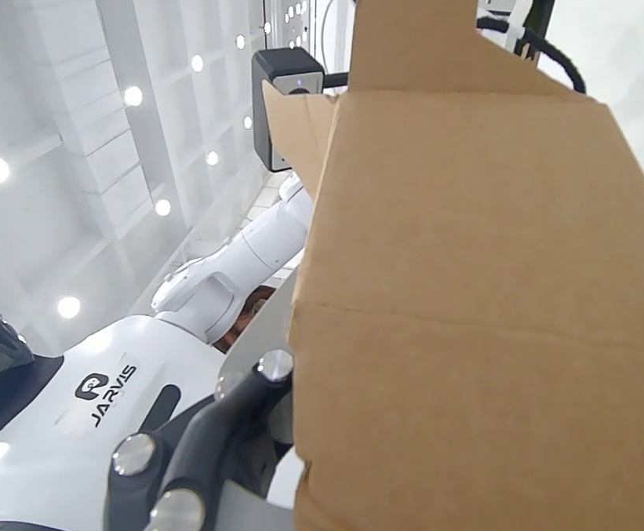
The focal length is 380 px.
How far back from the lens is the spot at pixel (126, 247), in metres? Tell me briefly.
The depth of the spot at pixel (126, 247) is 4.84 m.

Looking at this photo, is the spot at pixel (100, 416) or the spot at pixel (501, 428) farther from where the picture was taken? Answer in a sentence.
Comparing the spot at pixel (501, 428) and the spot at pixel (100, 416), the more distant object is the spot at pixel (100, 416).

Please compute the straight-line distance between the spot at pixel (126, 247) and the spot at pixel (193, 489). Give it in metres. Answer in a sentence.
The distance of the spot at pixel (126, 247) from the spot at pixel (193, 489) is about 5.40 m.

